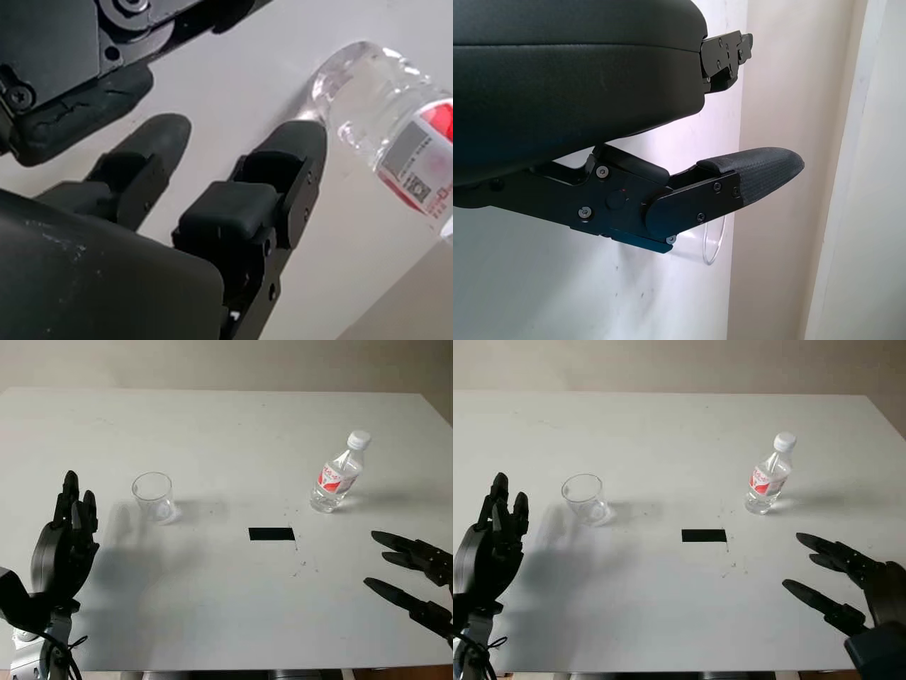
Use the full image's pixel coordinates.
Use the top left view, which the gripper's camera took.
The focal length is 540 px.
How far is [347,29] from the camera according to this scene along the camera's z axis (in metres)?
0.315

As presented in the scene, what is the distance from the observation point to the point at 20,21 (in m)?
0.074

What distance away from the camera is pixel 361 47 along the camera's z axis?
0.327 metres

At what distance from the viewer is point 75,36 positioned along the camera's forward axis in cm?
7.9

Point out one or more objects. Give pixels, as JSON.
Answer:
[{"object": "bottle", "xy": [451, 160]}]
